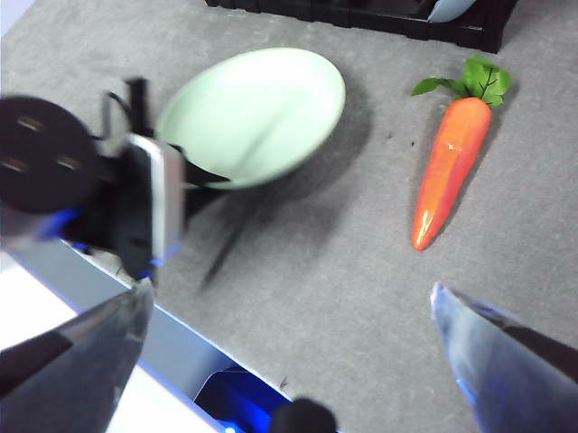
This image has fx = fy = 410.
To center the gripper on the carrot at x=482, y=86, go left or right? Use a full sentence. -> The lateral correction needed for the carrot at x=482, y=86 is to the right.
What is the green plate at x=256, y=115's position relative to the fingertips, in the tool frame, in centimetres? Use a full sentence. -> Relative to the jaws and in their own frame, the green plate at x=256, y=115 is 4.3 cm to the left, 1.4 cm up and 34.1 cm forward.
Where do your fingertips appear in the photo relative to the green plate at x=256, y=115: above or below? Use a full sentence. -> In the photo, the fingertips are below the green plate at x=256, y=115.
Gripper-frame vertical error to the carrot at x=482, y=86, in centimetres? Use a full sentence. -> In the tool frame, the up-or-down offset from the tool line to the carrot at x=482, y=86 is 4.8 cm up.
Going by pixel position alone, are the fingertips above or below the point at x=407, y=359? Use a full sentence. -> The fingertips appear above the point at x=407, y=359 in the photo.
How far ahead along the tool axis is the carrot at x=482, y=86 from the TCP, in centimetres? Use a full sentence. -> In the gripper's forward direction, the gap from the tips to the carrot at x=482, y=86 measures 26.6 cm.
